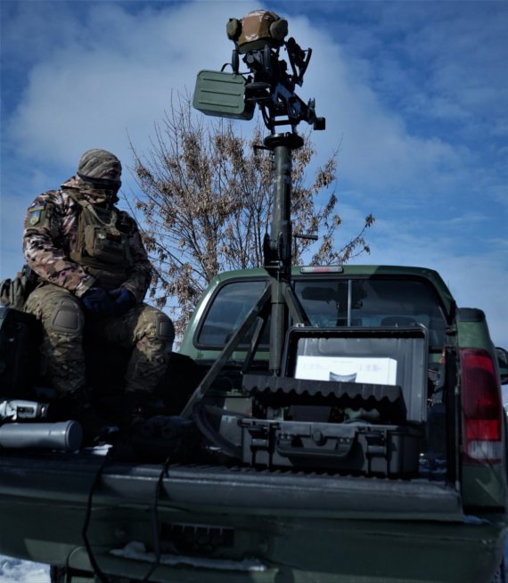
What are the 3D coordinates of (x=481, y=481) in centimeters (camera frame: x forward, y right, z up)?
(216, 79, -66)

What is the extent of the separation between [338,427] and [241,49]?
8.71 feet

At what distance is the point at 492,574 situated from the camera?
6.68 ft

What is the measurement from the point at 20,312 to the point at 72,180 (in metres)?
1.00

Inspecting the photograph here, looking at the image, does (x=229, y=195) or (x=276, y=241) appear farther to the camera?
(x=229, y=195)

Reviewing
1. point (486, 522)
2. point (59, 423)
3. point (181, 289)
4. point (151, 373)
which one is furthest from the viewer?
point (181, 289)

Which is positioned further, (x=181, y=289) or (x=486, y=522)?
(x=181, y=289)

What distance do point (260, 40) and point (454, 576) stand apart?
3163 mm

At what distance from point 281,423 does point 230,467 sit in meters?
0.28

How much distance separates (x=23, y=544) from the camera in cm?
245

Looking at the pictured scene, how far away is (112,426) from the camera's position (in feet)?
10.1

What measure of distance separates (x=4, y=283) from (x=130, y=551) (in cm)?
169

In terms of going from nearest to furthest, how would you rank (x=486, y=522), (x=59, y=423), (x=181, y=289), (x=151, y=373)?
(x=486, y=522), (x=59, y=423), (x=151, y=373), (x=181, y=289)

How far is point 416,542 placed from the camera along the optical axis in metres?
2.03

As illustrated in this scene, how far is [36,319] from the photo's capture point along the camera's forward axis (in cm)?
306

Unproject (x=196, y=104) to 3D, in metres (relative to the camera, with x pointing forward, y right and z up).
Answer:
(3.82, -0.35, 1.14)

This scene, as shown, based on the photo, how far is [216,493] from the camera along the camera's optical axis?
2.13 m

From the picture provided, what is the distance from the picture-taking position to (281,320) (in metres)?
3.63

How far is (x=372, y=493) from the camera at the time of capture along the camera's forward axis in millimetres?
2018

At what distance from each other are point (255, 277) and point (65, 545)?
259 cm

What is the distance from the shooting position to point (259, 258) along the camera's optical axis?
13.3m

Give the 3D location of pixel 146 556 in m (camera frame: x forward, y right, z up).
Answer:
(2.23, -0.38, -0.95)

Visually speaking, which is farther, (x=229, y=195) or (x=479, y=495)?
(x=229, y=195)
